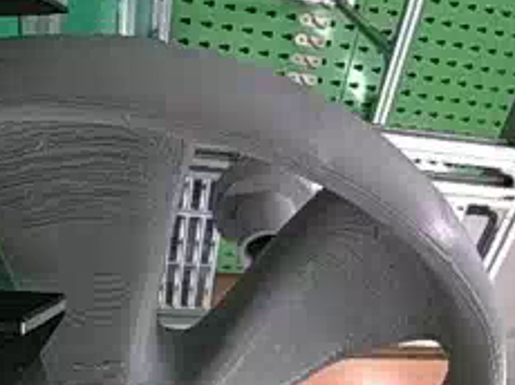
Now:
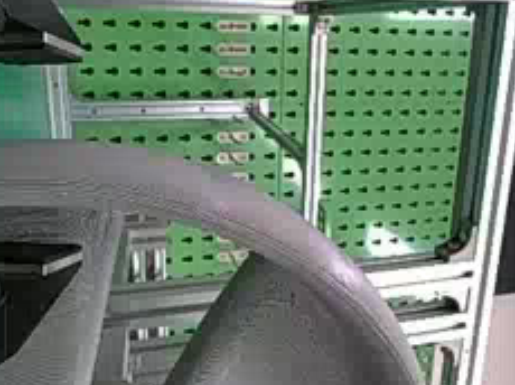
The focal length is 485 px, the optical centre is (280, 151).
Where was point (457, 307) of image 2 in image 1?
[511, 184]
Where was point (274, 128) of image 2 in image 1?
[363, 22]
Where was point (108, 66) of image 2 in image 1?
out of view
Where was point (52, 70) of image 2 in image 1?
out of view
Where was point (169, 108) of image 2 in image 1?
out of view
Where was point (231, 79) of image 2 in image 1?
out of view
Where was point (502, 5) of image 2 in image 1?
out of view
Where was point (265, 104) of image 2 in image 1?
out of view
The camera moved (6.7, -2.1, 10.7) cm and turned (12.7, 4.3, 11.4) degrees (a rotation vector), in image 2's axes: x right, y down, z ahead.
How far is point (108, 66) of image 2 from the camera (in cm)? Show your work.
Same point in image 1: out of view, so can't triangulate
Estimated depth: about 102.7 cm
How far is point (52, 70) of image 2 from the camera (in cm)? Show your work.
Same point in image 1: out of view, so can't triangulate
Estimated depth: about 96.9 cm
